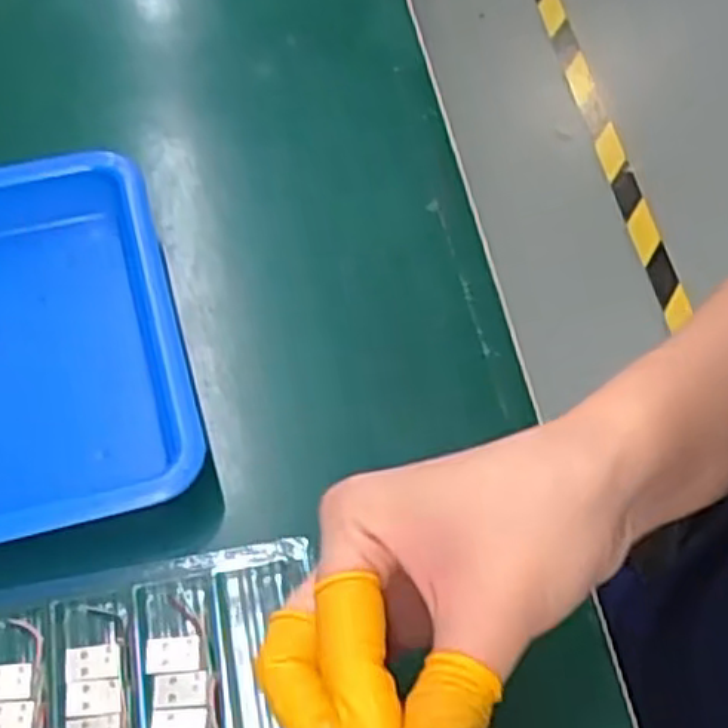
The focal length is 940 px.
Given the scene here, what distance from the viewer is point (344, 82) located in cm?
49.9

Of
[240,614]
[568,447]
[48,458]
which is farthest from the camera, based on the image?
[48,458]

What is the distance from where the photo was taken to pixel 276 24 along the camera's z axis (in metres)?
0.508

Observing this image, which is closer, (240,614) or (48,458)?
(240,614)

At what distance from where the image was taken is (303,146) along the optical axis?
1.569ft

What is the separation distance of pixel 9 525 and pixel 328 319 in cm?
15.7

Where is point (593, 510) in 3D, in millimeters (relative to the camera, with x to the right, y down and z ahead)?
(61, 39, 246)

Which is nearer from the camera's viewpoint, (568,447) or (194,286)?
(568,447)

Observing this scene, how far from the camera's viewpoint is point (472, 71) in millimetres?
1741

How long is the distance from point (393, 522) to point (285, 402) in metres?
0.146

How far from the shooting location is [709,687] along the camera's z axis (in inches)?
11.23

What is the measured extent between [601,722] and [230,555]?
0.468 feet

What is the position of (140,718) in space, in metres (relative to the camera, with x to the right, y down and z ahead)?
(-0.075, 0.119, 0.308)

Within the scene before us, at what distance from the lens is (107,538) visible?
1.148 ft

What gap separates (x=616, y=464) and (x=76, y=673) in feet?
0.634

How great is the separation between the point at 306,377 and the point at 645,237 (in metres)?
1.148

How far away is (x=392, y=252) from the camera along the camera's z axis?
0.433 metres

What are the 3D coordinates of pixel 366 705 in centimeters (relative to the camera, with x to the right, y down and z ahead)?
(0.1, 8.3, 22.1)

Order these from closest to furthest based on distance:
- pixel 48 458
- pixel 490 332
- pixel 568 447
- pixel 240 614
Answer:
pixel 568 447 → pixel 240 614 → pixel 490 332 → pixel 48 458

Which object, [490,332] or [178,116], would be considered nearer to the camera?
[490,332]

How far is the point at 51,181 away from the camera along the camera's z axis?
415 mm

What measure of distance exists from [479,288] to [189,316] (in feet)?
0.408

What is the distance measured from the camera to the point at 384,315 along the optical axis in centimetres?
41.1
